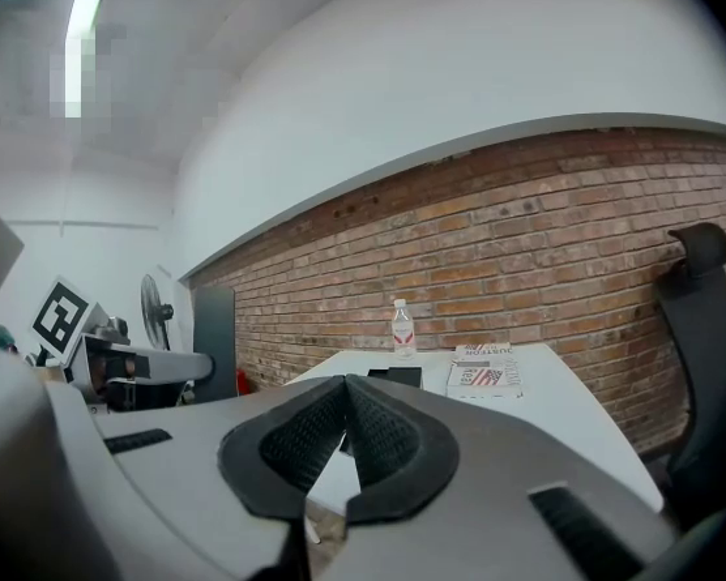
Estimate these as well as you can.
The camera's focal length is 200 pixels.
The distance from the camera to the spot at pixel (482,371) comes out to 43.7 centimeters.
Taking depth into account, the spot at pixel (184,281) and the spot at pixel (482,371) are 296.3 centimeters apart.
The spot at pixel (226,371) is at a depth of 17.4 centimeters.
